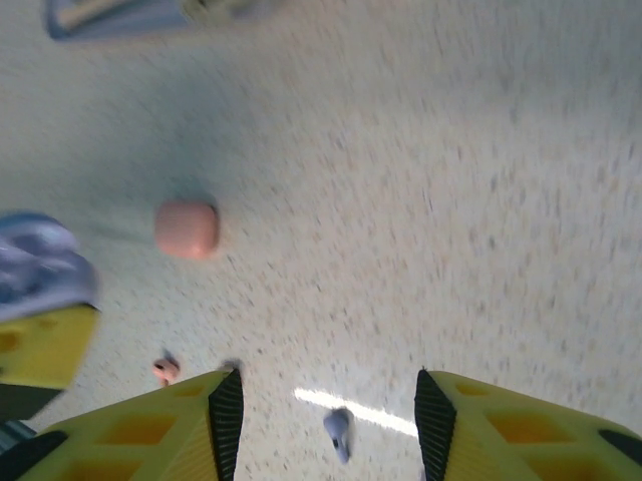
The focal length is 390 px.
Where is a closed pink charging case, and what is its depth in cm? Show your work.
Pixel: (188, 228)
Edge pixels: (187, 199), (187, 258)
Size in the image = 258 - 199 = 59 px
Physical size ~ 4.6 cm
Depth = focal length * physical size / size in the image = 390 * 4.6 / 59 = 30.4 cm
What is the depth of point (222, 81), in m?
0.30
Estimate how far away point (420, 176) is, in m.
0.23
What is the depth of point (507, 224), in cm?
20.9
